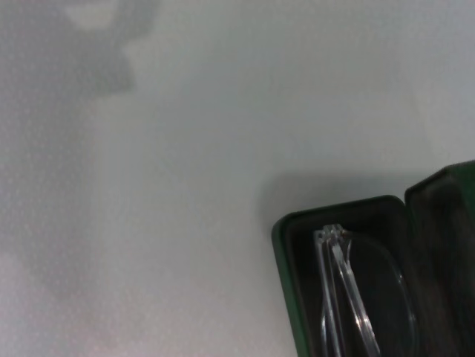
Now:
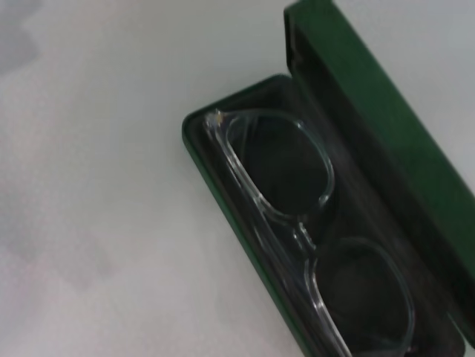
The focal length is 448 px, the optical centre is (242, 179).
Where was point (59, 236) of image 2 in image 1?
[122, 304]
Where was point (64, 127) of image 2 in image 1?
[159, 185]
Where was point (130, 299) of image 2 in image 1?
out of view
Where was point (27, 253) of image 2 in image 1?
[85, 312]
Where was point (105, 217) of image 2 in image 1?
[173, 296]
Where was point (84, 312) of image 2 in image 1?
out of view
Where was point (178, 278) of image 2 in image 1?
out of view
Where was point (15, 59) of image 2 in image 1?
[129, 97]
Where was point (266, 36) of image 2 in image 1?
[383, 144]
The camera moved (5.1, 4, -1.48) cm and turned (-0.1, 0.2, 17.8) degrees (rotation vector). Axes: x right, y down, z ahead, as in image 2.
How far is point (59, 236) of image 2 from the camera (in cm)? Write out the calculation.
Match in image 1: (122, 304)
Lens distortion: small
With the camera's turn undone = (122, 304) rotated by (0.1, -0.2, -17.8) degrees = (164, 334)
Disparity in x = 164 - 59 = 105 px
Pixels from centre = 164 - 242 = -78 px
Depth = (focal length · move right - pixels from centre · move ahead) / disparity = (448 · 5.1 - (-78) · (-1.48)) / 105 = (2284.8 - 115.44) / 105 = 2169.36 / 105 = 20.7 cm
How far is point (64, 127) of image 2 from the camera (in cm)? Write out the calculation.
Match in image 1: (159, 185)
Lens distortion: small
With the camera's turn undone = (159, 185) rotated by (0.1, -0.2, -17.8) degrees = (163, 210)
Disparity in x = 163 - 64 = 99 px
Pixels from centre = 163 - 242 = -79 px
Depth = (focal length · move right - pixels from centre · move ahead) / disparity = (448 · 5.1 - (-79) · (-1.48)) / 99 = (2284.8 - 116.92) / 99 = 2167.88 / 99 = 21.9 cm
